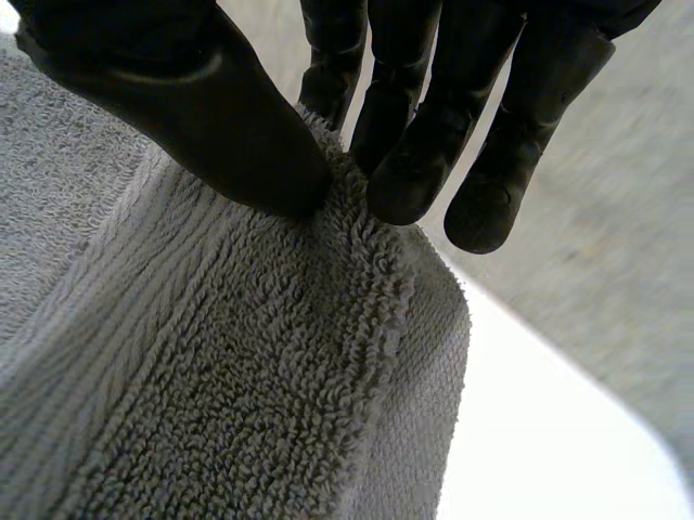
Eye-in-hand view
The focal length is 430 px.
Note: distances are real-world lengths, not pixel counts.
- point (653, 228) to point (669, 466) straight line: 272 millimeters
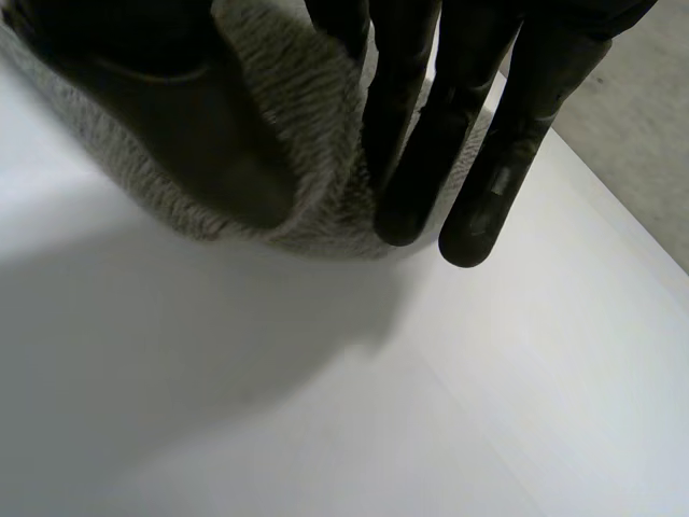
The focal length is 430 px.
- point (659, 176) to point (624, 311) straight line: 313 millimeters
